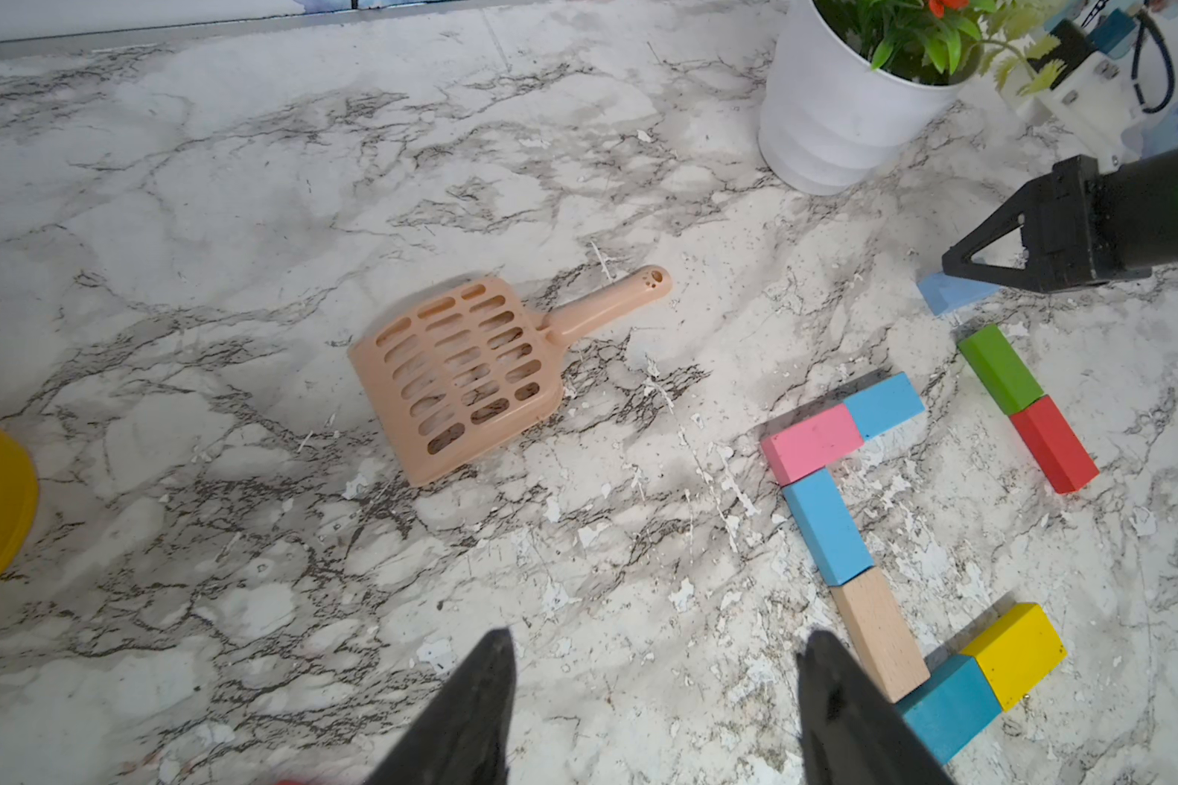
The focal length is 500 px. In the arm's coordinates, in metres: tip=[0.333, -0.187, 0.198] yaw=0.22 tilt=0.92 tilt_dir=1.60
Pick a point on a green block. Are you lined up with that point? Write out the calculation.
Green block: at (992, 358)
Spot straight below the gripper: (571, 626)
Offset right in the picture ~ 0.296 m
Offset up in the picture ~ 0.163 m
Picture right, in the arm's axes = (cos(yaw), sin(yaw)) = (cos(0.22), sin(0.22)) = (0.976, 0.218)
Picture up, in the arm's axes = (-sin(yaw), cos(yaw)) = (-0.218, 0.976)
Move = offset right * picture right + offset up * picture up = 0.296 * (0.976, 0.218) + 0.163 * (-0.218, 0.976) = (0.253, 0.224) m
Goal = tip + move = (0.333, -0.187) + (0.253, 0.224) = (0.586, 0.037) m
Length of the move = sqrt(0.253**2 + 0.224**2) = 0.338 m
Lined up (within 0.02 m)? 0.338 >= 0.02, so no
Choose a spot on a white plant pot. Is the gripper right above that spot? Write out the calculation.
White plant pot: at (844, 112)
Spot straight below the gripper: (571, 626)
Offset right in the picture ~ 0.149 m
Offset up in the picture ~ 0.280 m
Picture right, in the arm's axes = (cos(yaw), sin(yaw)) = (cos(0.22), sin(0.22)) = (0.976, 0.218)
Picture up, in the arm's axes = (-sin(yaw), cos(yaw)) = (-0.218, 0.976)
Move = offset right * picture right + offset up * picture up = 0.149 * (0.976, 0.218) + 0.280 * (-0.218, 0.976) = (0.084, 0.306) m
Goal = tip + move = (0.333, -0.187) + (0.084, 0.306) = (0.417, 0.119) m
Length of the move = sqrt(0.084**2 + 0.306**2) = 0.317 m
Lined up (within 0.02 m)? 0.317 >= 0.02, so no
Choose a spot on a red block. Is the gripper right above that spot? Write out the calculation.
Red block: at (1052, 442)
Spot straight below the gripper: (571, 626)
Offset right in the picture ~ 0.329 m
Offset up in the picture ~ 0.107 m
Picture right, in the arm's axes = (cos(yaw), sin(yaw)) = (cos(0.22), sin(0.22)) = (0.976, 0.218)
Picture up, in the arm's axes = (-sin(yaw), cos(yaw)) = (-0.218, 0.976)
Move = offset right * picture right + offset up * picture up = 0.329 * (0.976, 0.218) + 0.107 * (-0.218, 0.976) = (0.298, 0.176) m
Goal = tip + move = (0.333, -0.187) + (0.298, 0.176) = (0.631, -0.011) m
Length of the move = sqrt(0.298**2 + 0.176**2) = 0.346 m
Lined up (within 0.02 m)? 0.346 >= 0.02, so no
